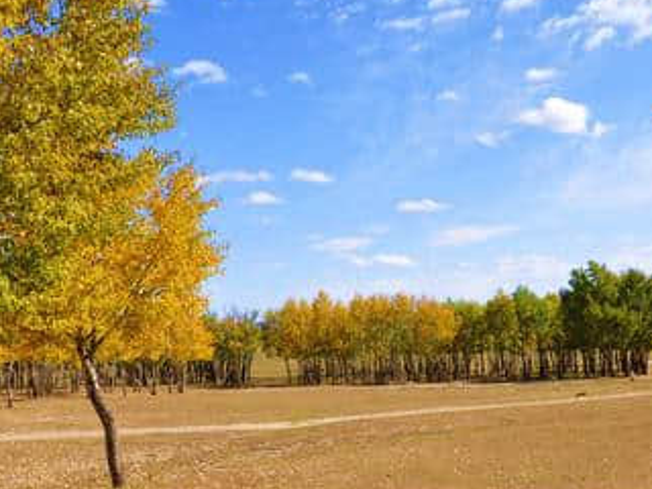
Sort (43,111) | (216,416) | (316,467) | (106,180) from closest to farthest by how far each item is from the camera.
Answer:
(43,111), (106,180), (316,467), (216,416)

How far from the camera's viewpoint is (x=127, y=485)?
2714 cm

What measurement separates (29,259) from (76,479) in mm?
15383

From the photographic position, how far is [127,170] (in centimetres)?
2151

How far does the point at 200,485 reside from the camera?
87.3 ft

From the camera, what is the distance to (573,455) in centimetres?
3066

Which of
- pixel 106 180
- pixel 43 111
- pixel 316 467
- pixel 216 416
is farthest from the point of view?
pixel 216 416

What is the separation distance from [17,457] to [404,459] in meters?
16.8

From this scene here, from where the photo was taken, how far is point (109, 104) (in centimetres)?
2123

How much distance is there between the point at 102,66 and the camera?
19.3 metres

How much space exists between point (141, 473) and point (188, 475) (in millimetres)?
2168

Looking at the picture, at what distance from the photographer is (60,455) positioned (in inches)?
1370

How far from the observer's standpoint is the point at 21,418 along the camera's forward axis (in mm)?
58852

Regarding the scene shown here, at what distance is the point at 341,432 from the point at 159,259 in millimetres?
22148

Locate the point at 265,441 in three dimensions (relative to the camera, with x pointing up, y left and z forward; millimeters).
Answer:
(-10516, 3185, 41270)

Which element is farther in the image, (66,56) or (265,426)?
(265,426)

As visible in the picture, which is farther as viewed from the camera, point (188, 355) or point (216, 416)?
point (216, 416)

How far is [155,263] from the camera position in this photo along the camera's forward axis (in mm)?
25911

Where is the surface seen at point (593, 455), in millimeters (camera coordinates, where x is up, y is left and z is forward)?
(-8454, -10827, 30339)

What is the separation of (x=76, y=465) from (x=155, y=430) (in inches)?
642

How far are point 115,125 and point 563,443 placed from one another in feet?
81.9

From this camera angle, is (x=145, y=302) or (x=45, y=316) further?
(x=145, y=302)

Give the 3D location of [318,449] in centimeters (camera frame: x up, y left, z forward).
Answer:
(-978, 30, 3677)
